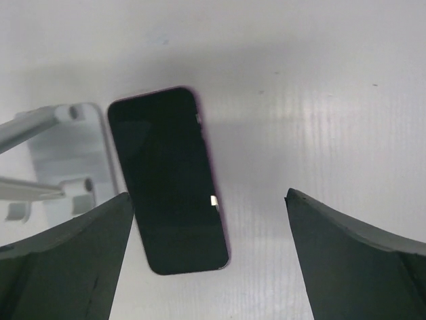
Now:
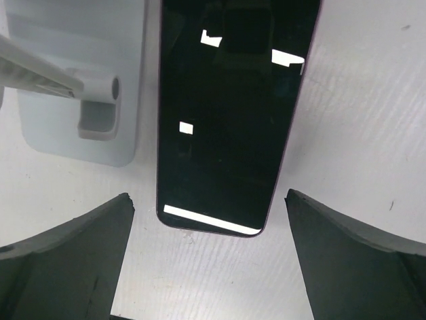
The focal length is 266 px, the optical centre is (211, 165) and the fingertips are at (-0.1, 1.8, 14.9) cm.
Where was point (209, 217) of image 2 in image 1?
[188, 259]
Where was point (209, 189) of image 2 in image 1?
[180, 237]
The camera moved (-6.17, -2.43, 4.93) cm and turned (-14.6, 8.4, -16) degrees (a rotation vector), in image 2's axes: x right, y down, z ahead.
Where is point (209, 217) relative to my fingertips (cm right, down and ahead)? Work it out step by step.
Match in image 1: (188, 259)
Lens distortion: small
Without the rotation = (188, 259) rotated by (14.6, -8.4, 16) degrees = (135, 175)
Disparity in x = 135 − 209 = -74 px
Pixels from centre = 135 − 211 = -76 px
Depth = (focal length × move right − pixels from centre × move ahead) / disparity = (266 × (-6.17) − (-76) × 4.93) / (-74) = (-1641.22 − (-374.68)) / (-74) = -1266.54 / (-74) = 17.1 cm
Right of the camera = (x − centre x) × depth / focal length = (209 − 211) × 17.1 / 266 = -0.1 cm
Down from the camera = (y − centre y) × depth / focal length = (217 − 165) × 17.1 / 266 = 3.3 cm
Offset = (right, down, depth) − fingertips = (-0.1, 3.3, 17.1) − (-0.1, 1.8, 14.9) = (0.0, 1.5, 2.2) cm
Between the fingers? no
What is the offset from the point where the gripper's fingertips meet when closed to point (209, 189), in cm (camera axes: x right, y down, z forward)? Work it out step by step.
Match in image 1: (180, 237)
Lens distortion: small
Without the rotation = (180, 237) rotated by (14.6, -8.4, 16) degrees = (132, 153)
Disparity in x = 132 − 209 = -77 px
Pixels from centre = 132 − 211 = -79 px
Depth = (focal length × move right − pixels from centre × move ahead) / disparity = (266 × (-6.17) − (-79) × 4.93) / (-77) = (-1641.22 − (-389.47)) / (-77) = -1251.75 / (-77) = 16.3 cm
Right of the camera = (x − centre x) × depth / focal length = (209 − 211) × 16.3 / 266 = -0.1 cm
Down from the camera = (y − centre y) × depth / focal length = (189 − 165) × 16.3 / 266 = 1.5 cm
Offset = (right, down, depth) − fingertips = (-0.1, 1.5, 16.3) − (-0.1, 1.8, 14.9) = (0.0, -0.3, 1.4) cm
Between the fingers? maybe
